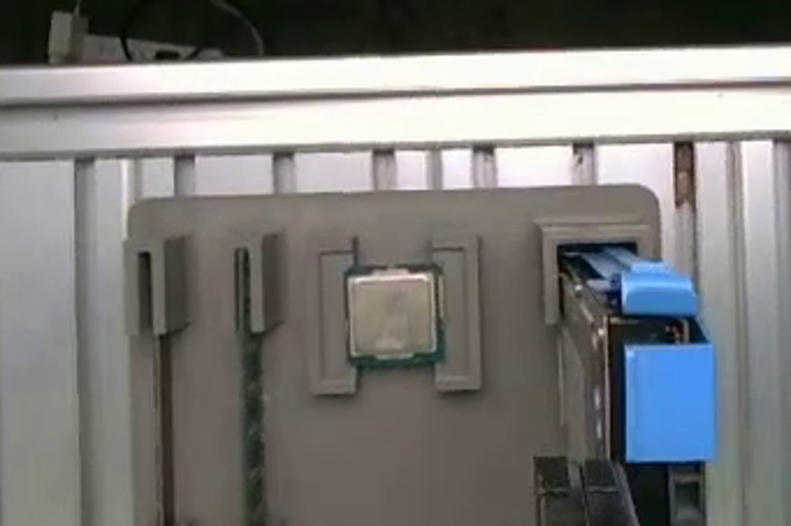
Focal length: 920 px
Jaw opening for the processor chip? Reply in plain English.
Answer:
34 millimetres
Along the viewing direction, how far away is the processor chip? Reply in plain English.
Answer:
I'd estimate 344 millimetres.
